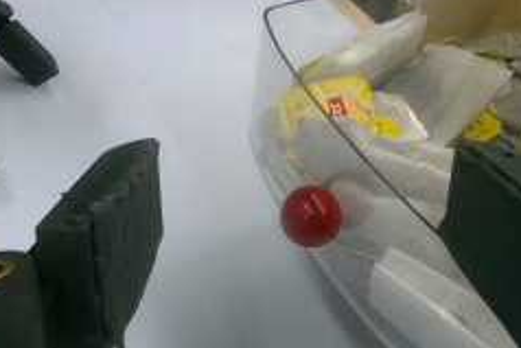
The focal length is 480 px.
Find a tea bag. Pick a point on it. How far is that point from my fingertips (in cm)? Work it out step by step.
Where the fingertips would meet: pixel (297, 165), depth ≈ 11.2 cm
Tea bag: pixel (449, 82), depth ≈ 18.4 cm
Ahead = object depth − fingertip depth = 18.4 − 11.2 = 7.2 cm
Right of the fingertips ≈ 6.5 cm
Down from the fingertips ≈ -2.8 cm
Straight-line distance = √(ahead² + right² + down²) = √(7.2² + 6.5² + (-2.8)²) = 10.1 cm
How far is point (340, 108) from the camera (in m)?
0.169
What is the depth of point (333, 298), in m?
0.256
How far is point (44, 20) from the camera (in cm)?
36.5
